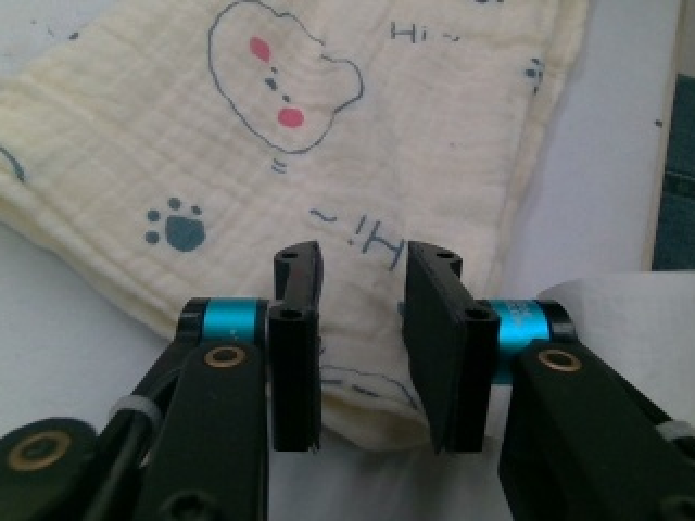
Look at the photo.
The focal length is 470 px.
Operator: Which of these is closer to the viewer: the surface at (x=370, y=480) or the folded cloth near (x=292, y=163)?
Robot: The surface at (x=370, y=480).
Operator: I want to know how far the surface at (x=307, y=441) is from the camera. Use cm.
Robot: About 7.6 centimetres.
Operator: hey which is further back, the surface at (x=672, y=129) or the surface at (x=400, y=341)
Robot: The surface at (x=672, y=129).
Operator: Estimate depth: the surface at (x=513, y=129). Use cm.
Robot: About 15.7 centimetres.
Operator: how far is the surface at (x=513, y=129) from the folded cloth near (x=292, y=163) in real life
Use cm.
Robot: About 7.4 centimetres.
